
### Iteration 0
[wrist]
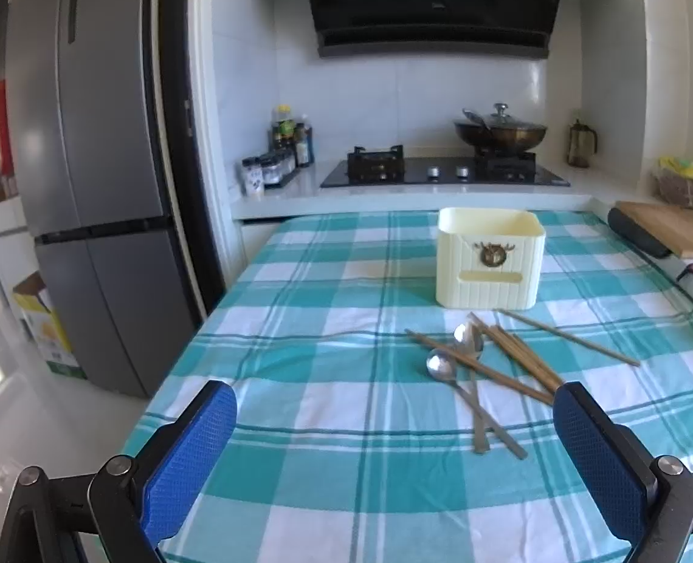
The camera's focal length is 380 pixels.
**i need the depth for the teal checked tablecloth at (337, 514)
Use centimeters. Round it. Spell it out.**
Twenty-nine centimetres.


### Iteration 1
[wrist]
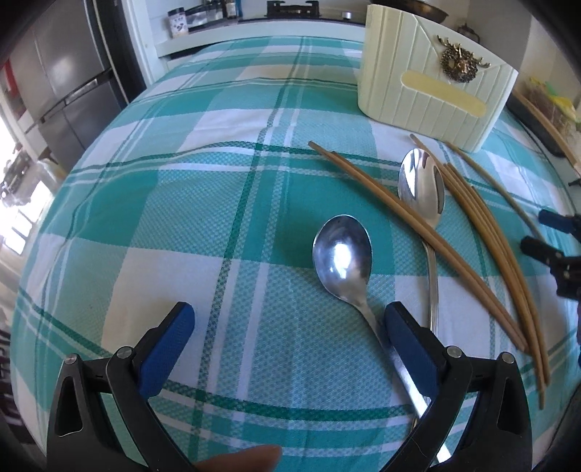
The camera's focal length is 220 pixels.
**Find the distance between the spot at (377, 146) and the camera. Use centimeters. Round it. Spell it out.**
Seventeen centimetres.

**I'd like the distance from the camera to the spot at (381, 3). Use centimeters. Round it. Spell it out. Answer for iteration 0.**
One hundred three centimetres.

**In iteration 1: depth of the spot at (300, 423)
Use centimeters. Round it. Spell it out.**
Eight centimetres.

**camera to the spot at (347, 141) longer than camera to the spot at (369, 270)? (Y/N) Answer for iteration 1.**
Y.

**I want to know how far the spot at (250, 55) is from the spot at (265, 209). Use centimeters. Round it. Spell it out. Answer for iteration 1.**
Forty centimetres.

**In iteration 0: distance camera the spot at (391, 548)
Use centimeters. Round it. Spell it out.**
Twenty-five centimetres.

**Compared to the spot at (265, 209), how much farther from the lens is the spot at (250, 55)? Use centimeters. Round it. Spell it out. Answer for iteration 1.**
Nineteen centimetres.

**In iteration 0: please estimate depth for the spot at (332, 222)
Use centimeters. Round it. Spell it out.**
Ninety-six centimetres.

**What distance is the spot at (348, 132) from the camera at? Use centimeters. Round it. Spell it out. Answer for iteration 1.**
Eighteen centimetres.

